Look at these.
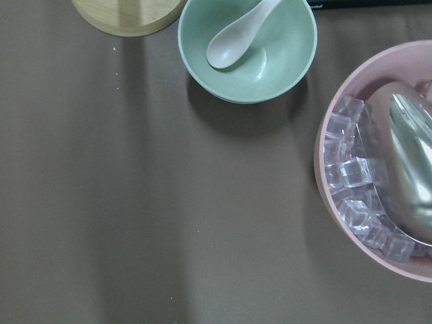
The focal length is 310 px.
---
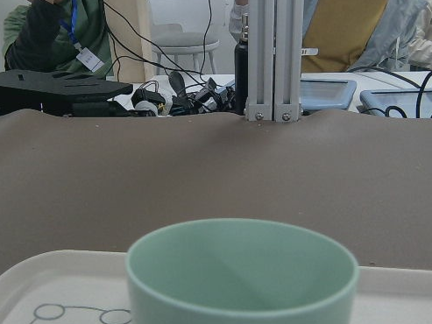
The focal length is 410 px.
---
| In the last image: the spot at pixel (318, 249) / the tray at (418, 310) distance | 9 cm. |
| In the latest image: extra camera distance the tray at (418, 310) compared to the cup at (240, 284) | 4 cm. |
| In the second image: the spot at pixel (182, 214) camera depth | 34 cm. |
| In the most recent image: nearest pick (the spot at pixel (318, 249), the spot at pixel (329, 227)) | The spot at pixel (318, 249). |
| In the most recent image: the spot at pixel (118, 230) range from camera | 32 cm. |
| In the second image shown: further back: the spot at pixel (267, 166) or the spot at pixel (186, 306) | The spot at pixel (267, 166). |
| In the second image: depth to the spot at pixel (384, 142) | 45 cm. |
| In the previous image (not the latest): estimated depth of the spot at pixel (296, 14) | 32 cm. |
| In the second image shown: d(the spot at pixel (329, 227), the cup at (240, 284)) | 14 cm. |
